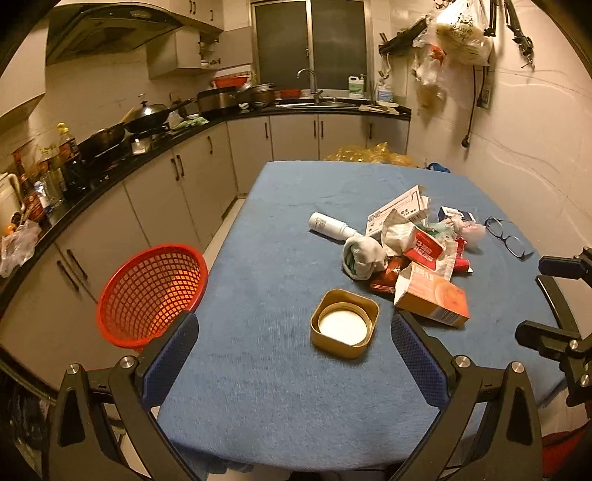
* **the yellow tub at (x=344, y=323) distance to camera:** 24.0 cm
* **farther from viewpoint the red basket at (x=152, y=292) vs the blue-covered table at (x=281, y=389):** the red basket
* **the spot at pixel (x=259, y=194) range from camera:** 49.8 cm
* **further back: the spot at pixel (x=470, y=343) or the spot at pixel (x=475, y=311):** the spot at pixel (x=475, y=311)
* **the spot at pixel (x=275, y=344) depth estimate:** 22.9 cm
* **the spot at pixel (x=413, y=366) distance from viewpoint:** 8.0 cm
